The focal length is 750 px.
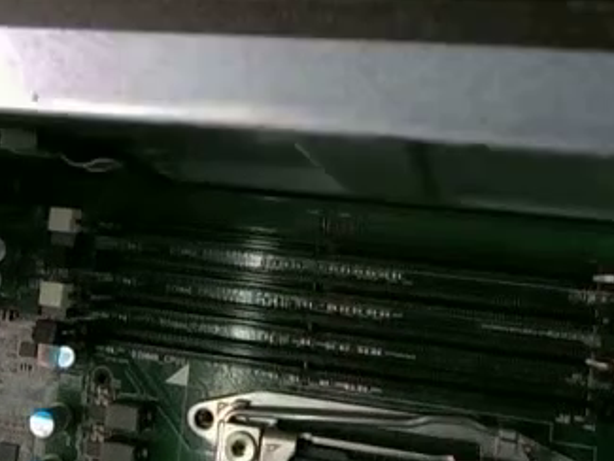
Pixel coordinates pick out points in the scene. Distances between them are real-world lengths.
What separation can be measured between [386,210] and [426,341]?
0.035m

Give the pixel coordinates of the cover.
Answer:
(378,439)

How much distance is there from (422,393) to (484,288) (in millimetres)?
31

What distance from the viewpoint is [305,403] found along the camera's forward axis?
0.198 m

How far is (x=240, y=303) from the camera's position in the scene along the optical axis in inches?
8.02

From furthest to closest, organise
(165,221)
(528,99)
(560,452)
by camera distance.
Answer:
(165,221) → (560,452) → (528,99)

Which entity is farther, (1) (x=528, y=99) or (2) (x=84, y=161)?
(2) (x=84, y=161)

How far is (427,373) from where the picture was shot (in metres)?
0.192

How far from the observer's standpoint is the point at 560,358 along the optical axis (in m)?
0.185

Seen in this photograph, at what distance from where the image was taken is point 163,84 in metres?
0.054

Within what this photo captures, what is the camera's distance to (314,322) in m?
0.199

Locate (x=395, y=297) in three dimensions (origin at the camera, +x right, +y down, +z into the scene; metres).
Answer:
(0.023, 0.017, 0.195)

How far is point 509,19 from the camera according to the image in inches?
1.95

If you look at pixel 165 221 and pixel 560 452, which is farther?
pixel 165 221

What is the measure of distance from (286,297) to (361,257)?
2.3 cm

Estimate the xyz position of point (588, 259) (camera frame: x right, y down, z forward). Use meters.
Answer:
(0.070, 0.007, 0.187)

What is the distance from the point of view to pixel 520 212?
0.189 meters

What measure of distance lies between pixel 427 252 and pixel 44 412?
114mm
